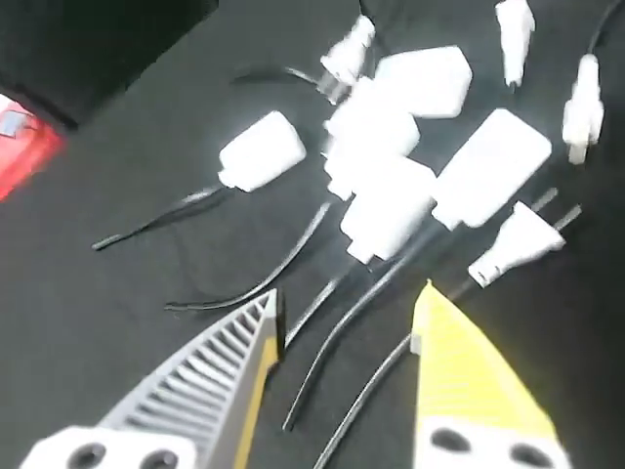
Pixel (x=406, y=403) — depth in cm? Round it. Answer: roughly 20 centimetres
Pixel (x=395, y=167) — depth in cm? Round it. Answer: roughly 22 centimetres
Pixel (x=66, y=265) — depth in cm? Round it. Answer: roughly 32 centimetres
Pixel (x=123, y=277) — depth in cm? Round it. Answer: roughly 29 centimetres
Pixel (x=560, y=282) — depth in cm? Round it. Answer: roughly 18 centimetres
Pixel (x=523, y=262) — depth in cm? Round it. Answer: roughly 19 centimetres
